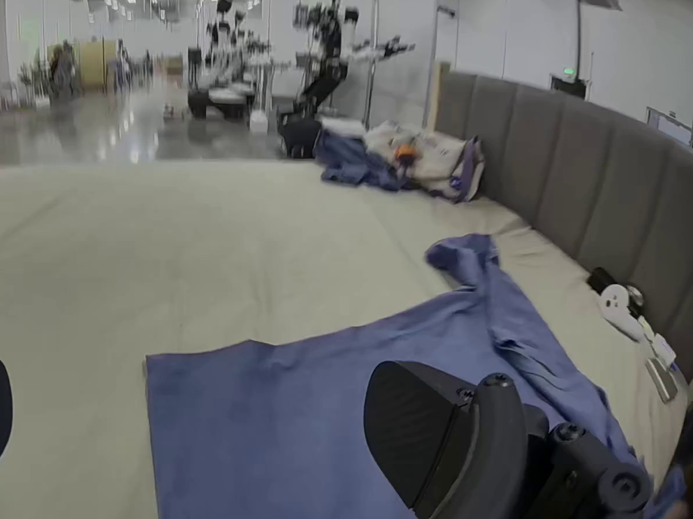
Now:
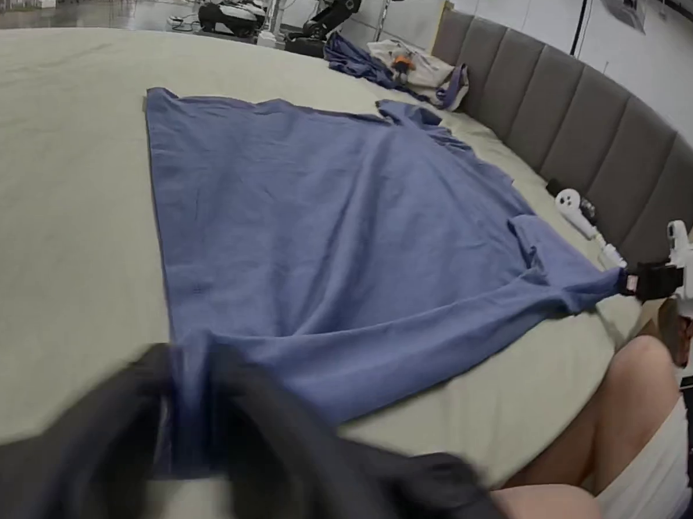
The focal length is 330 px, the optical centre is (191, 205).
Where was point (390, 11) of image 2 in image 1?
[378, 68]
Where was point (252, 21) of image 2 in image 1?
[242, 102]
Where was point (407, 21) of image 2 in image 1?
[397, 74]
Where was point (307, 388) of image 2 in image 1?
out of view
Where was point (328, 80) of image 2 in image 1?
[322, 212]
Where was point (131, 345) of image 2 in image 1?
out of view
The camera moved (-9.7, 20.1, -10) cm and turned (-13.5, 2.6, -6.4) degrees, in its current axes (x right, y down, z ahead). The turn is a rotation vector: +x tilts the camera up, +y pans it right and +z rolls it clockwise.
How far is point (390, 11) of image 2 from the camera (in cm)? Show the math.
Same point in image 1: (378, 68)
Lens distortion: too large to triangulate
Depth ≈ 259.1 cm
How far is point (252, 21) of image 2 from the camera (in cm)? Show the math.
Same point in image 1: (242, 102)
Lens distortion: too large to triangulate
Depth ≈ 360.6 cm
